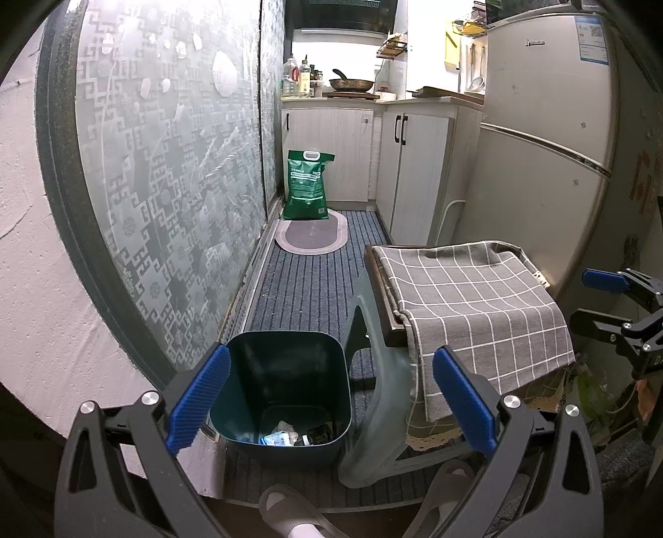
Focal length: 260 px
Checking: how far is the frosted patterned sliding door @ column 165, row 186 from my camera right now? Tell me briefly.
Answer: Looks like 14.0 inches.
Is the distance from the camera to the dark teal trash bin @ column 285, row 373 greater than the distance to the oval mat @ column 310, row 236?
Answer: No
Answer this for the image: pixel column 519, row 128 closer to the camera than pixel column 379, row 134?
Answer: Yes
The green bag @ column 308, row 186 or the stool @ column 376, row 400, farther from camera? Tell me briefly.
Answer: the green bag
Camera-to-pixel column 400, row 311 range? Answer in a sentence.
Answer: It's roughly 10.9 inches from the lens.
